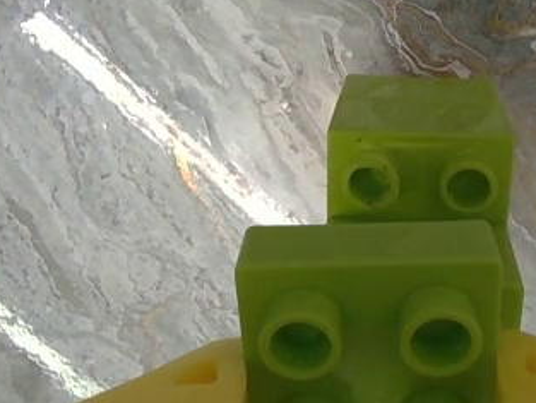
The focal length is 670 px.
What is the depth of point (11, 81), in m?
0.195
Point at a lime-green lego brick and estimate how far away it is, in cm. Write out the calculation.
Location: (367, 318)
Endpoints: (247, 373), (494, 373)
Apparent size = 494 - 247 = 247 px
True size: about 2.9 cm
Depth = focal length * true size / apparent size = 670 * 2.9 / 247 = 7.9 cm
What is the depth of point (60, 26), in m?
0.189
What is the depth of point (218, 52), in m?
0.188
